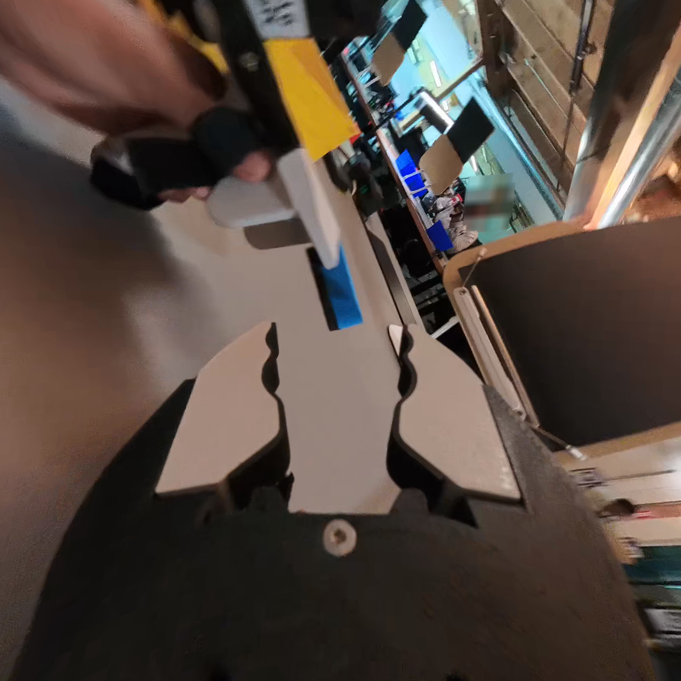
From the lens, pixel (365, 101) is about 215.8 cm away.
In camera coordinates, pixel (445, 318) has a depth of 224.6 cm.
The depth offset of pixel (30, 58) relative to pixel (466, 495) is 6.4 cm.
